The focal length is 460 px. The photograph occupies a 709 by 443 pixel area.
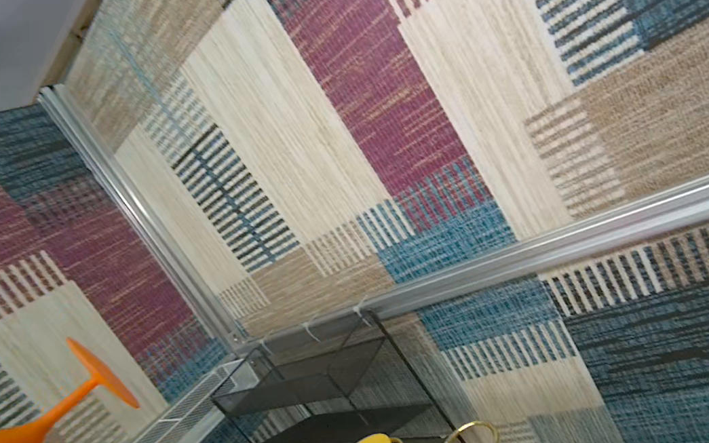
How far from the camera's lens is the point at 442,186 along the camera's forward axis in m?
0.592

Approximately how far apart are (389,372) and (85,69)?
702 millimetres

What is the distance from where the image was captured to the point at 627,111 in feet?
1.449

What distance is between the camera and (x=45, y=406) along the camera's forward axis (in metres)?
0.764

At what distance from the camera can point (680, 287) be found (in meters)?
0.486

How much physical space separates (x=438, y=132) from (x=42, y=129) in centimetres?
72.5

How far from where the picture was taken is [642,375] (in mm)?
552

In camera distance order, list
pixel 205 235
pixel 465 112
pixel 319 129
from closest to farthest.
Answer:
pixel 465 112, pixel 319 129, pixel 205 235

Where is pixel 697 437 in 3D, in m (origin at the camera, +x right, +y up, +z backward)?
(0.463, -0.273, -0.538)

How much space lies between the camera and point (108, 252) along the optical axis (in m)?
0.903

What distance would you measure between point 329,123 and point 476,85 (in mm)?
211

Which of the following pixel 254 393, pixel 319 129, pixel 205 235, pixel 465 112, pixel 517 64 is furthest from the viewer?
pixel 205 235

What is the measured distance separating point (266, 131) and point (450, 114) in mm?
284

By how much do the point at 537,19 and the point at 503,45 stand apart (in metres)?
0.042

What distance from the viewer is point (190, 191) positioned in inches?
33.68

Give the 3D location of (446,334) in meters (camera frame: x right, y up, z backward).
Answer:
(0.150, -0.169, -0.707)

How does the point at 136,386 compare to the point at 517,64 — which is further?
the point at 136,386

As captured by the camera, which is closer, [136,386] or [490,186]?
[490,186]

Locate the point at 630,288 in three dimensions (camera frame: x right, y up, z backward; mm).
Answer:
(344, -78, -519)

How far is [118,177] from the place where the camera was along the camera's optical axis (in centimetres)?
93.8

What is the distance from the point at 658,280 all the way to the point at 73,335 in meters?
0.882

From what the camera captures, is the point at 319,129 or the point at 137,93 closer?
the point at 319,129

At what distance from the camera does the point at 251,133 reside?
719 mm
